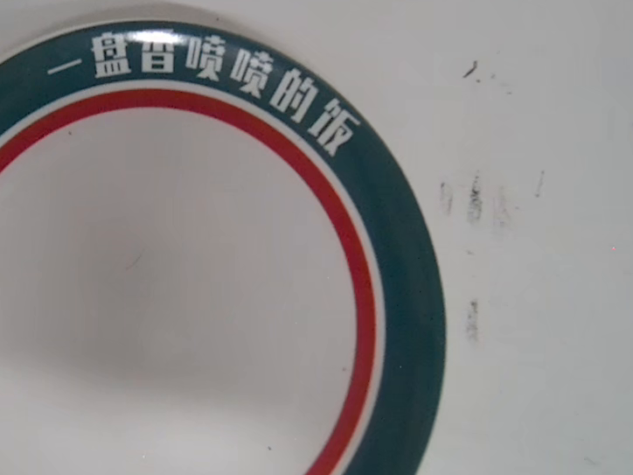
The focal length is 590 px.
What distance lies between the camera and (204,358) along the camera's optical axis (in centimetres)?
18.3

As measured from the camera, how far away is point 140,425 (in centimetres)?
17.4

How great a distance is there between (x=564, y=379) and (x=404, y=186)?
2.95 inches

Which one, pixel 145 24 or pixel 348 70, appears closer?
pixel 145 24

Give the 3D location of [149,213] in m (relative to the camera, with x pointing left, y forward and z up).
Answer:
(0.055, 0.189, 0.008)

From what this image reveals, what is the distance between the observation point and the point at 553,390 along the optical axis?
0.204 m

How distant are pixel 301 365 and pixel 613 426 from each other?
0.094 meters

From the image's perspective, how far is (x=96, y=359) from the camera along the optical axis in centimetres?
17.6

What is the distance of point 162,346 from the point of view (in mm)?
181

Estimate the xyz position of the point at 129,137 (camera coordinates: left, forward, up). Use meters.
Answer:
(0.062, 0.191, 0.031)

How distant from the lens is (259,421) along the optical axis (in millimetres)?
181

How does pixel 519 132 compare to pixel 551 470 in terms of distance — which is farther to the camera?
pixel 519 132

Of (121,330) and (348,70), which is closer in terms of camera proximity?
(121,330)

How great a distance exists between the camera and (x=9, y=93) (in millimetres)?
179

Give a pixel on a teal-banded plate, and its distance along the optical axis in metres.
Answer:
[145,331], 0.181 metres

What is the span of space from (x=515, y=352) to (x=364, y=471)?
6.2cm

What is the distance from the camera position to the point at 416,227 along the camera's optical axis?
0.190 meters

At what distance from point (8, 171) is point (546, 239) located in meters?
0.175
